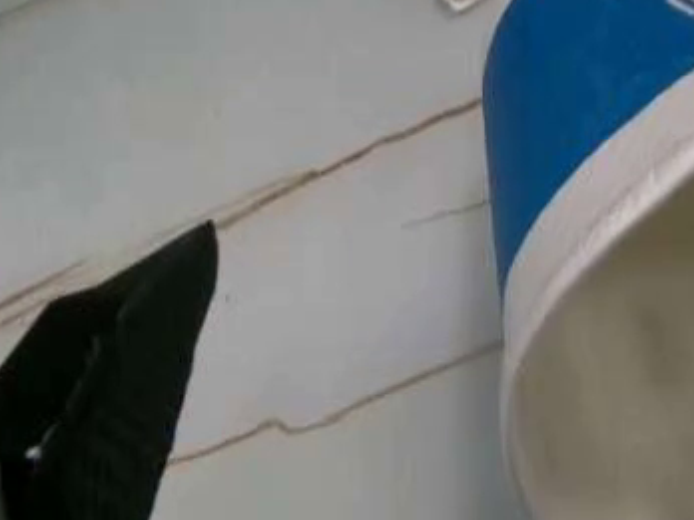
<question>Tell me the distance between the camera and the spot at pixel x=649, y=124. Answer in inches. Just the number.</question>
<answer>4</answer>
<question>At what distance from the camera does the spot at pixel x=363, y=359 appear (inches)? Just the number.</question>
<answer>8</answer>
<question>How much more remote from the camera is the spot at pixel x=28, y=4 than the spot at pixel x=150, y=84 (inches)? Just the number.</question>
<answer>7</answer>
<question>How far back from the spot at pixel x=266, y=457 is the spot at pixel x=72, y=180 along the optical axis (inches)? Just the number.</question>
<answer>6</answer>
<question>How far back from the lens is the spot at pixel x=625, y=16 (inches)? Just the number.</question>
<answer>5</answer>
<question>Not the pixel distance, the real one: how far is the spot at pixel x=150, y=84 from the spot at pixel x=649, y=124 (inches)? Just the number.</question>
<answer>12</answer>
